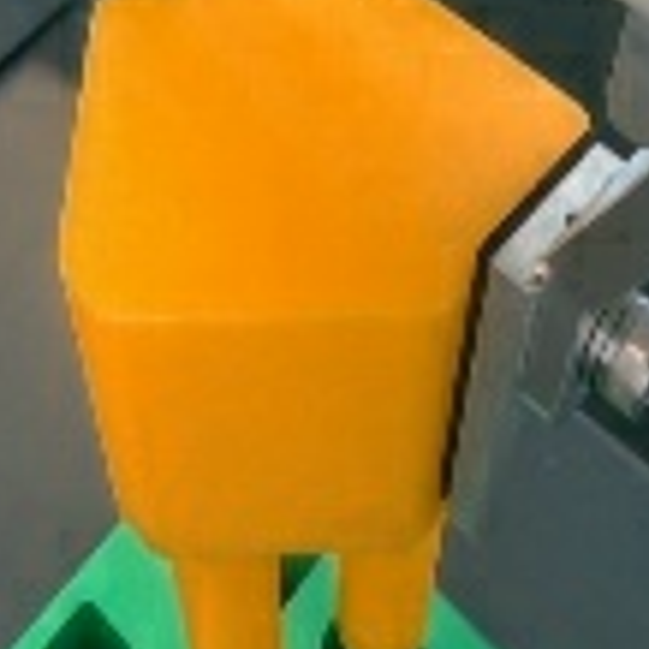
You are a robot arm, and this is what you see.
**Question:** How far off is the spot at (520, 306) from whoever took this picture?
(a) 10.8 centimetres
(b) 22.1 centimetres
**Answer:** (a) 10.8 centimetres

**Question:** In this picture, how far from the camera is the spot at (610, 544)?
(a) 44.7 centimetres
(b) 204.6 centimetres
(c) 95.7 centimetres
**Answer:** (a) 44.7 centimetres

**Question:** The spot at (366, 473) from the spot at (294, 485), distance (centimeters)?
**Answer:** 1.0 centimetres

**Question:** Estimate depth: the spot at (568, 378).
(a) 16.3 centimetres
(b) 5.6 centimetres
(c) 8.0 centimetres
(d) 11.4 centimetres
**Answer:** (d) 11.4 centimetres

